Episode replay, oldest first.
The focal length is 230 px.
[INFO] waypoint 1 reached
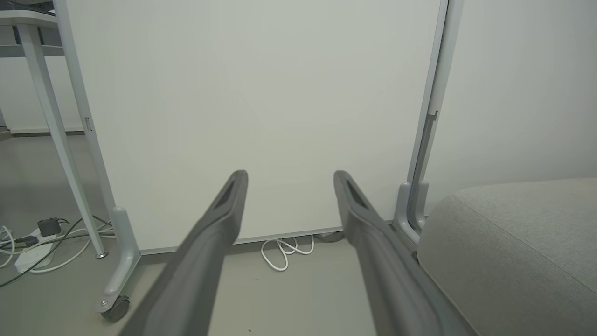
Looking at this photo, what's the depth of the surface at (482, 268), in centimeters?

approximately 45.0 cm

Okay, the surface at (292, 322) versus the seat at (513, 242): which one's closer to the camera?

the seat at (513, 242)

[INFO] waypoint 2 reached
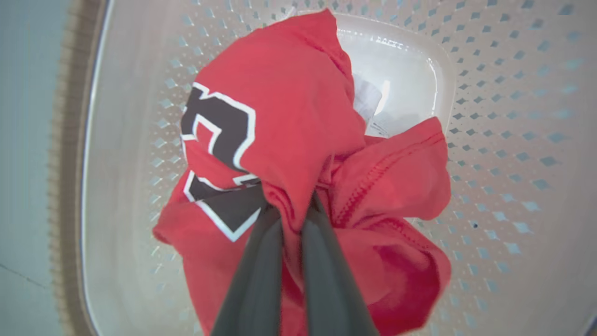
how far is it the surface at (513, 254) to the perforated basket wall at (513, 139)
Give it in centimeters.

approximately 5.9 cm

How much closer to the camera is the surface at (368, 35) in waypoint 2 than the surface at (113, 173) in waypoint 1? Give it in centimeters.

43.6 cm

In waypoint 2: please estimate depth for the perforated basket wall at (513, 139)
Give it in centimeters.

approximately 11.7 cm

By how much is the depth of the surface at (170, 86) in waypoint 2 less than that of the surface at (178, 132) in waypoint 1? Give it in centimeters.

47.4 cm

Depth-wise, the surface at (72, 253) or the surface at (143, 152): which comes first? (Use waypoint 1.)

the surface at (143, 152)

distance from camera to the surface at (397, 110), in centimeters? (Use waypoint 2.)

approximately 21.3 cm

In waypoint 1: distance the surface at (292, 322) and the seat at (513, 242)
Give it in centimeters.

approximately 54.2 cm

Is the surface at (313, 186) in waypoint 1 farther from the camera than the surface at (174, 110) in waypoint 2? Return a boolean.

true

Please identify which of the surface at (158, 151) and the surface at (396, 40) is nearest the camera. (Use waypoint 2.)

the surface at (158, 151)

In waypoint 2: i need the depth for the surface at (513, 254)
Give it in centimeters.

approximately 10.6 cm

